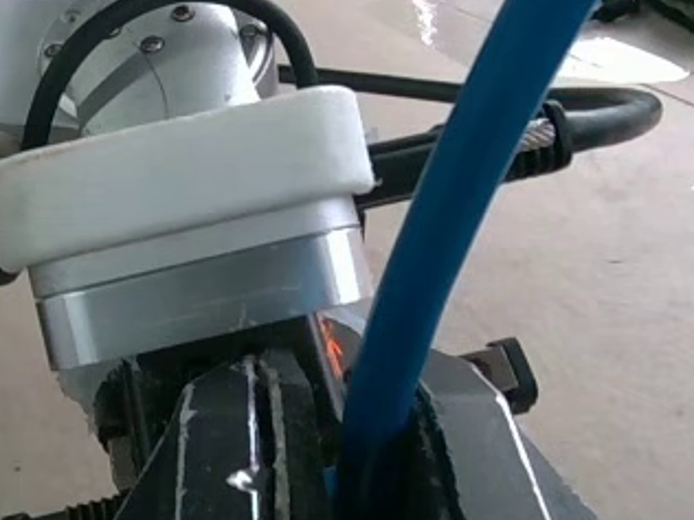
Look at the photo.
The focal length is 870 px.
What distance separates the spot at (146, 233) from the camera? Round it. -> About 10 centimetres.
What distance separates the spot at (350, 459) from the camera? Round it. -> About 8 centimetres.
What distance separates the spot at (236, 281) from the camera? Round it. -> About 11 centimetres.
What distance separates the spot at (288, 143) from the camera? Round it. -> About 11 centimetres.
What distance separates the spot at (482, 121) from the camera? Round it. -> About 7 centimetres.
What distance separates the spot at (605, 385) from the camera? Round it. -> About 23 centimetres.
